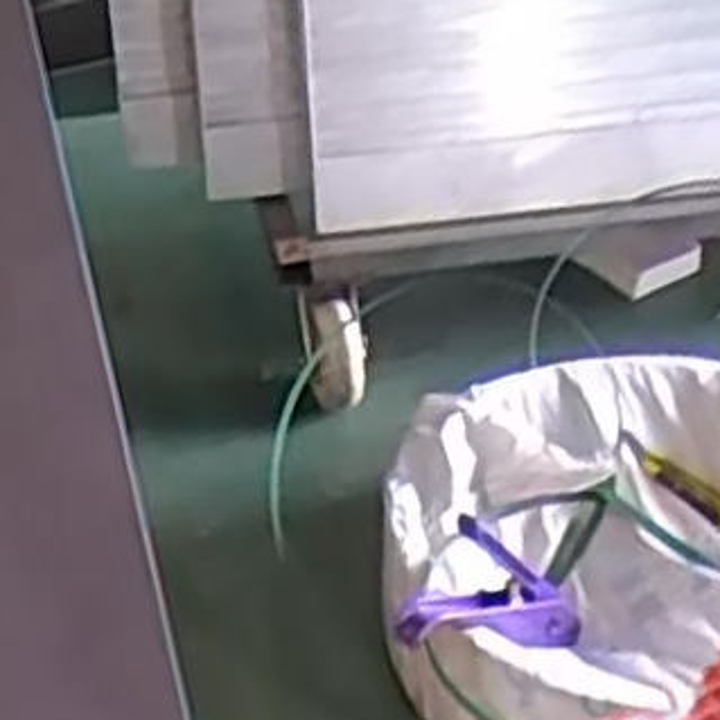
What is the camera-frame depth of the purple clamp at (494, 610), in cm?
144.3
